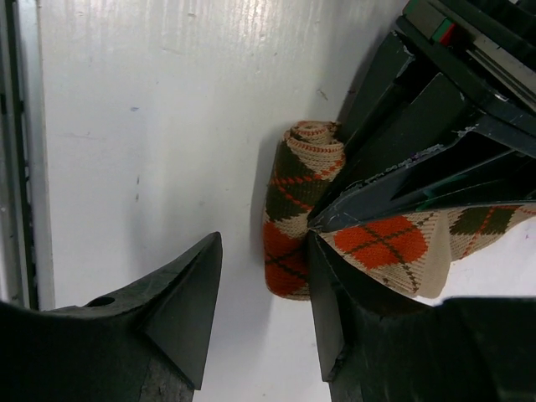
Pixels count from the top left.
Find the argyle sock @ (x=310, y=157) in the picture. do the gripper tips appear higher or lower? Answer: lower
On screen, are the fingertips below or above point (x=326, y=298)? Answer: above
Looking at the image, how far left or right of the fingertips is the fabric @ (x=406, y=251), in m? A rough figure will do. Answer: right: 0.07 metres
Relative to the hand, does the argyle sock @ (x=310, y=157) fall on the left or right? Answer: right
